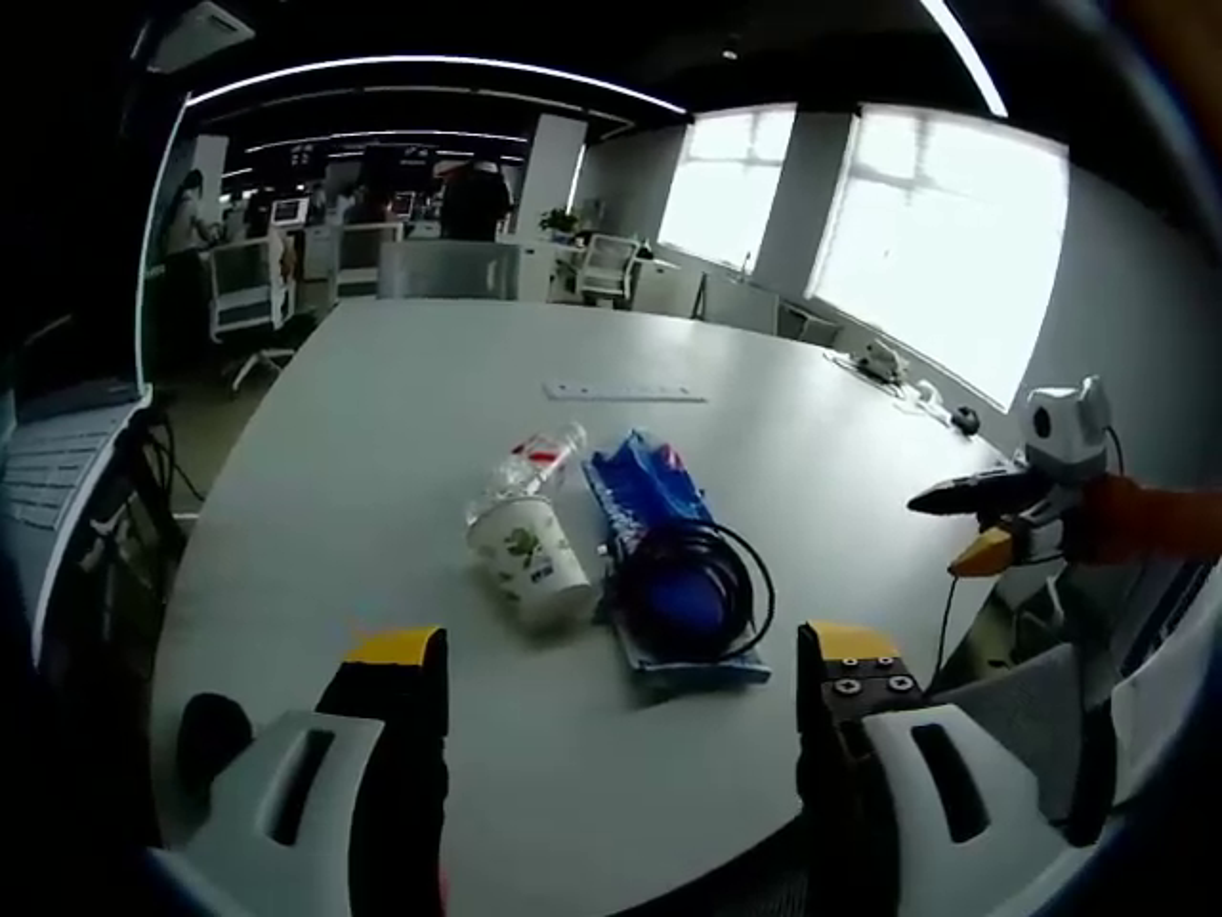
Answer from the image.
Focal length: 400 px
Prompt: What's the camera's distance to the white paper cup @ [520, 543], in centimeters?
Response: That's 26.3 centimeters.

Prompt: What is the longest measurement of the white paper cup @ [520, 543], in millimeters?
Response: It comes to about 98 millimeters.

